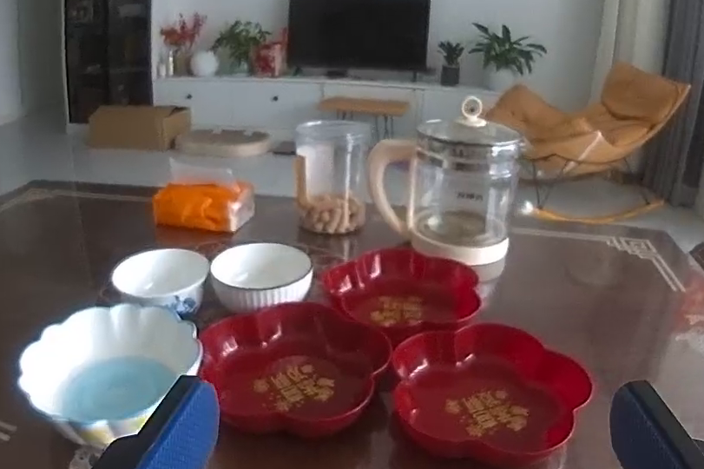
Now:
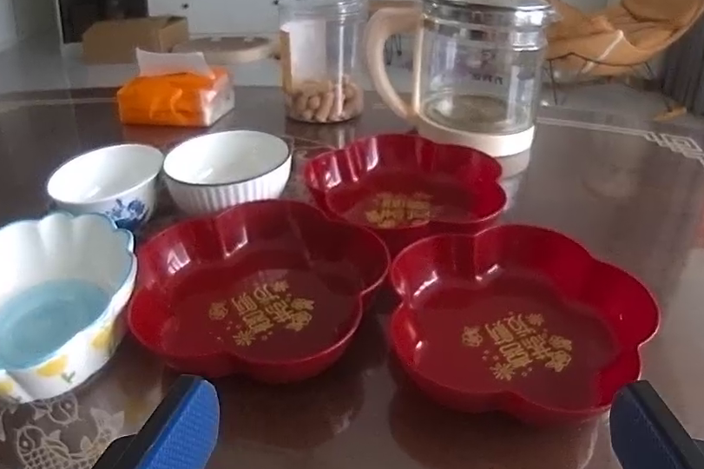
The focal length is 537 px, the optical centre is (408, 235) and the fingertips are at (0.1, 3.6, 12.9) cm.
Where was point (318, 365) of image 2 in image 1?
[340, 424]
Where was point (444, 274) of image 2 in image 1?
[433, 361]
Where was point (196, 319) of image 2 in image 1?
[244, 390]
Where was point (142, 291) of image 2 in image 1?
[204, 369]
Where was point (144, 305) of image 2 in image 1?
[208, 379]
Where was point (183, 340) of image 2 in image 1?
[235, 405]
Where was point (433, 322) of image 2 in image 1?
[424, 396]
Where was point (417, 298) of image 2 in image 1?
[412, 378]
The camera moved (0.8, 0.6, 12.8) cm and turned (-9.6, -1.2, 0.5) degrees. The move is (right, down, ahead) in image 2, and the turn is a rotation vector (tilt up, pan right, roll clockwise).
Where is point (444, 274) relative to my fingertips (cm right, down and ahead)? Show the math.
In image 1: (433, 361)
Lens distortion: small
Without the rotation = (433, 361) rotated by (9.6, 1.2, -0.5) degrees = (444, 269)
Parallax in y = 269 - 274 = -5 px, too small to triangulate
Estimated depth ~ 38.7 cm
Right of the camera = (x - centre x) * depth / focal length = (444 - 408) * 38.7 / 537 = 2.6 cm
Down from the camera = (y - centre y) * depth / focal length = (274 - 235) * 38.7 / 537 = 2.8 cm
From the fingertips = (right, down, depth) - fingertips = (2.6, 2.8, 38.7) - (0.1, 3.6, 12.9) = (2.5, -0.8, 25.8) cm
Between the fingers? no
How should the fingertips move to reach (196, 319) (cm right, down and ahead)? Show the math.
In image 1: (244, 390)
Lens distortion: significant, but it mostly cancels in the depth
Without the rotation = (244, 390) rotated by (9.6, 1.2, -0.5) degrees = (262, 297)
Parallax in x = 262 - 196 = 66 px
Pixels from centre = 262 - 408 = -146 px
Depth = (focal length * move right - pixels from centre * move ahead) / parallax = (537 * 0.8 - (-146) * 12.8) / 66 = (429.6 - (-1868.8)) / 66 = 2298.4 / 66 = 34.8 cm
Right of the camera ~ -14.7 cm
Down from the camera ~ 5.8 cm
From the fingertips = (right, down, depth) - fingertips = (-14.7, 5.8, 34.8) - (0.1, 3.6, 12.9) = (-14.8, 2.2, 21.9) cm
Between the fingers? no
